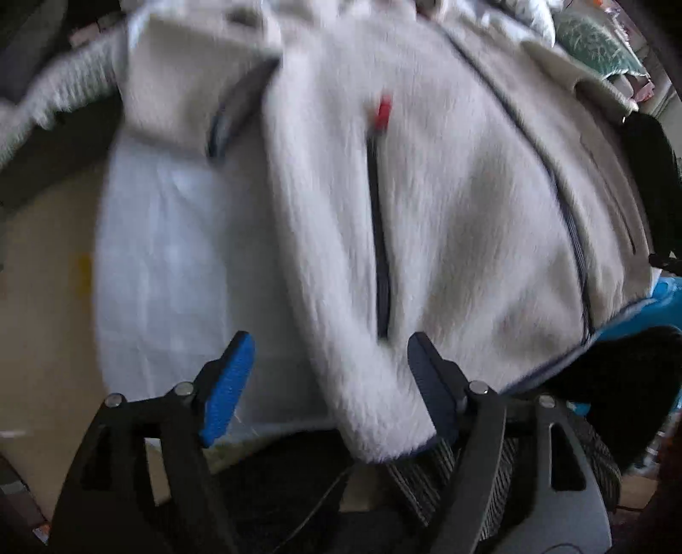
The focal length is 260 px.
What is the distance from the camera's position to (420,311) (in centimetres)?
16.5

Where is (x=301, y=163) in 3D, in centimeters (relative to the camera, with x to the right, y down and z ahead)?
(-1.8, -7.0, 15.5)

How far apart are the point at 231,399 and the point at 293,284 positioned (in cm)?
7.7

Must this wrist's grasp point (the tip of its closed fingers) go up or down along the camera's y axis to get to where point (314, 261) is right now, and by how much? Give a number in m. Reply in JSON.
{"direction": "up", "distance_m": 0.041}

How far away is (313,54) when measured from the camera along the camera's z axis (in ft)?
0.57

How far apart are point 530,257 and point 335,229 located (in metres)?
0.17

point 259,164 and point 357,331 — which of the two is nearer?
point 357,331

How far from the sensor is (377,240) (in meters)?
0.17

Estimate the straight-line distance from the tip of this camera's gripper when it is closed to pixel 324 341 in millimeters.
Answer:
10

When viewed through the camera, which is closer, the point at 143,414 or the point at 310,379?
the point at 143,414

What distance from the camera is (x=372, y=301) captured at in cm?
15.7

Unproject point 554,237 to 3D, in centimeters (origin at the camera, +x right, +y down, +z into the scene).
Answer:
(21.4, -3.5, 18.0)

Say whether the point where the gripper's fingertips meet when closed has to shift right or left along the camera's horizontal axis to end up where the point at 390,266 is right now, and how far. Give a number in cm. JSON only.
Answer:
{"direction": "right", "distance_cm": 3.8}

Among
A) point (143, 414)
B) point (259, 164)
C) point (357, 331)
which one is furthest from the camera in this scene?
point (259, 164)

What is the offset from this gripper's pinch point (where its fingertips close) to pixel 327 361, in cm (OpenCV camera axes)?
(-0.1, 1.3, 0.8)

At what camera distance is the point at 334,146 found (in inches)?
6.62

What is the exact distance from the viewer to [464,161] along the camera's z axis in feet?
0.61

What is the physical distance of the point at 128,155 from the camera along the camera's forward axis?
0.18m

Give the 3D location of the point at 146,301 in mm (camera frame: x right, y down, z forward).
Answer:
(-139, 21, 162)

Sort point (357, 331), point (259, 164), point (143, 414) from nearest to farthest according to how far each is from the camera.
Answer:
point (143, 414), point (357, 331), point (259, 164)

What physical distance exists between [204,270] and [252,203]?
0.06m

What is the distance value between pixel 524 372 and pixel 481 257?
107mm

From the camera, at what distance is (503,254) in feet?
0.56

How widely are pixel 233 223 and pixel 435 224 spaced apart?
14.6 centimetres

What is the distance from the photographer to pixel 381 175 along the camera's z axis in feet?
0.56

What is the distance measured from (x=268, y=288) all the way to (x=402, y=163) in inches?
5.02

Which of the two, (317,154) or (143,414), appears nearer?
(143,414)
